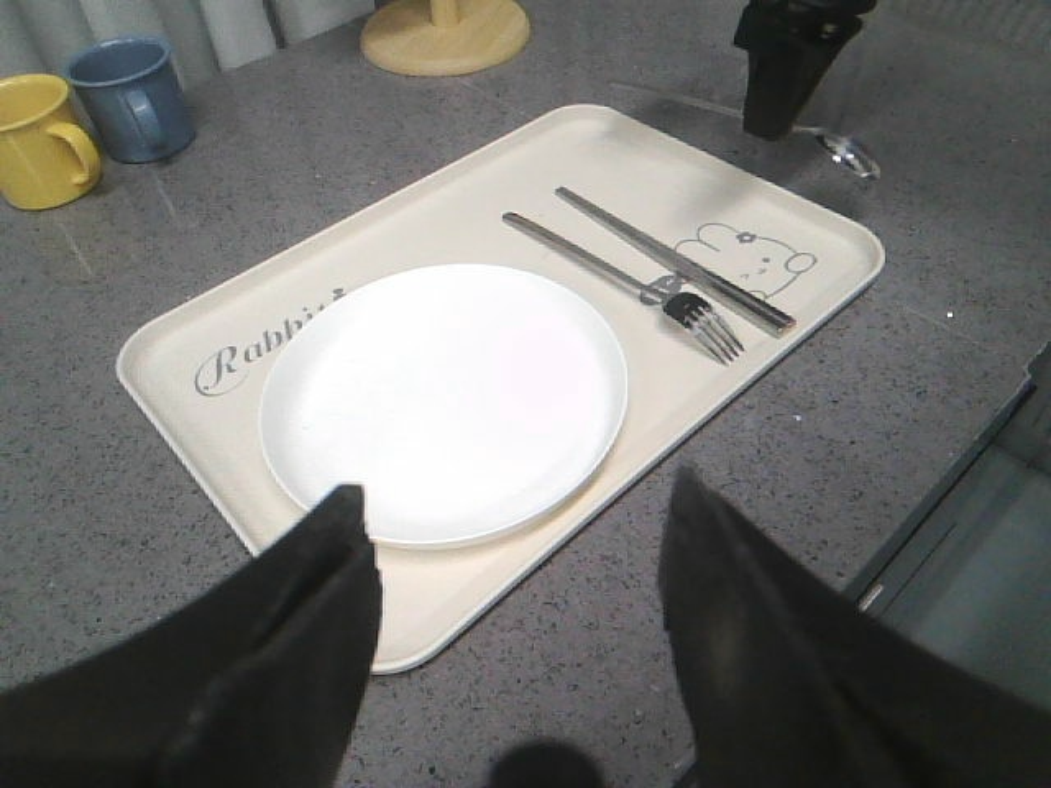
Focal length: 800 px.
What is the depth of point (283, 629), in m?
0.080
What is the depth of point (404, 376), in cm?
42.8
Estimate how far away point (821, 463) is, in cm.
37.9
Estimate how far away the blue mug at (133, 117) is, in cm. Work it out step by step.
Physical span: about 9.3 cm
Opposite edges: (111, 40), (147, 162)
Span in pixels = sqrt((147 - 111)^2 + (162 - 40)^2) = 127 px
Distance from the camera = focal length * physical span / span in pixels = 800 * 9.3 / 127 = 58.6 cm
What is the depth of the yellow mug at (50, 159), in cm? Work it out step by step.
Physical span: about 9.0 cm
Opposite edges: (50, 76), (50, 207)
Span in pixels = 207 - 76 = 131 px
Distance from the camera = focal length * physical span / span in pixels = 800 * 9.0 / 131 = 55.0 cm
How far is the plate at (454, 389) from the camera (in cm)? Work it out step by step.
Physical span: about 18.0 cm
Opposite edges: (261, 406), (626, 406)
Span in pixels = 626 - 261 = 365 px
Distance from the camera = focal length * physical span / span in pixels = 800 * 18.0 / 365 = 39.5 cm
